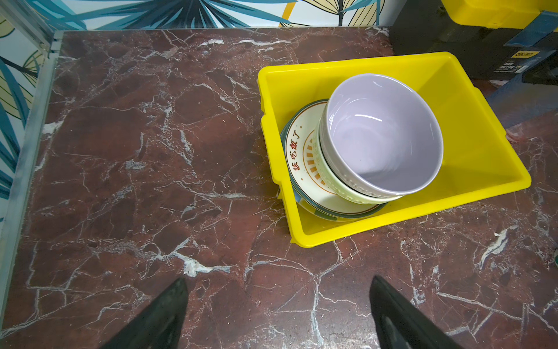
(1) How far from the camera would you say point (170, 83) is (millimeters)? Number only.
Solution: 381
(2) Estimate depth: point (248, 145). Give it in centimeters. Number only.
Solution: 35.8
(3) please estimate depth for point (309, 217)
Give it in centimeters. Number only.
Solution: 31.8
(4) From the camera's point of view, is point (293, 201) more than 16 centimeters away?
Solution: Yes.
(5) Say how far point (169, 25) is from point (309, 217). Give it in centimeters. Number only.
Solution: 50.0
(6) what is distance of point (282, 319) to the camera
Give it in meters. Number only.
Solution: 0.277
